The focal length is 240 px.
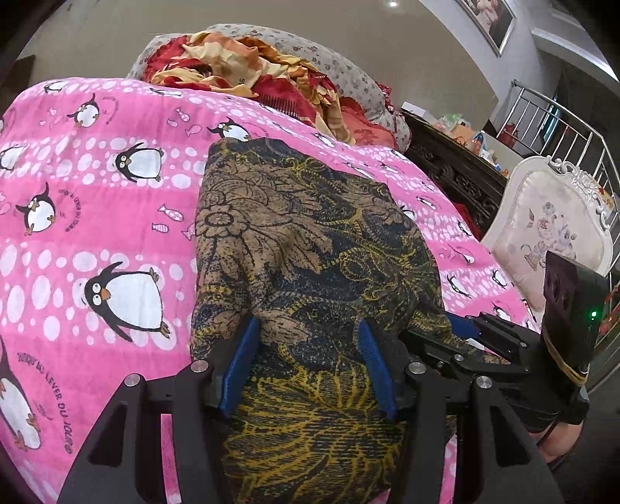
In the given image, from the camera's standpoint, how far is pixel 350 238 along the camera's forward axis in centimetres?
17.6

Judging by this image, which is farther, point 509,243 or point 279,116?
point 509,243

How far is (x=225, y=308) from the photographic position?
0.110 meters

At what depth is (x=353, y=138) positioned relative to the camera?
0.824 metres

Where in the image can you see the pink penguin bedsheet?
(97, 174)

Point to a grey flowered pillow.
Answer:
(341,65)

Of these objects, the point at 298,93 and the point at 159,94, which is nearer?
the point at 159,94

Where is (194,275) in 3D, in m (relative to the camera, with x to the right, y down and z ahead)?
(-0.074, 0.010, 0.139)

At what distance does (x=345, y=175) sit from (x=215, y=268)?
19.0 centimetres

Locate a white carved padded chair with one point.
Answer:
(554, 216)

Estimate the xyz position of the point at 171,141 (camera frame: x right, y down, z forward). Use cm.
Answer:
(-14.3, -12.3, 19.4)

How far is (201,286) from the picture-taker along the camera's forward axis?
11.5 cm

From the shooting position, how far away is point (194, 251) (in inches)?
5.97

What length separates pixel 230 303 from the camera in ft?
0.367

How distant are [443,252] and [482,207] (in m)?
0.866

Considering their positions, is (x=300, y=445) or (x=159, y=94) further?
(x=159, y=94)

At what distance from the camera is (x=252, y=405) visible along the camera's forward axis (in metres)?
0.081

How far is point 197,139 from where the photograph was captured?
8.37 inches

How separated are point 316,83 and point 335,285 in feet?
2.797

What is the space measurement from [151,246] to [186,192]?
0.220 feet

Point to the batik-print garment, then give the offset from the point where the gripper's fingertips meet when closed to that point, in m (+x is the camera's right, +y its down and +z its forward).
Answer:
(310,240), offset (0.000, -0.047, 0.024)
